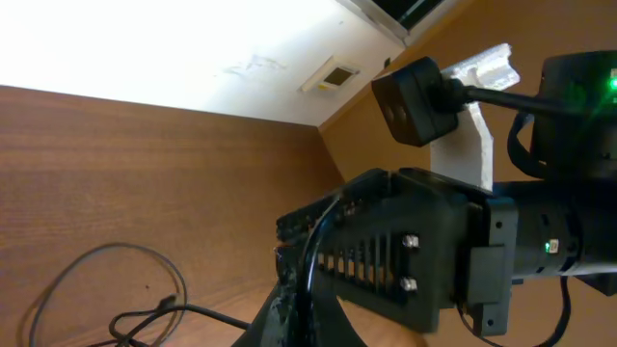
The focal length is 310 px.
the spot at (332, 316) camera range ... 0.065 m
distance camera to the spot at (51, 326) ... 0.364 m
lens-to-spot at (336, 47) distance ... 0.720 m
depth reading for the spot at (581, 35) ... 0.632 m
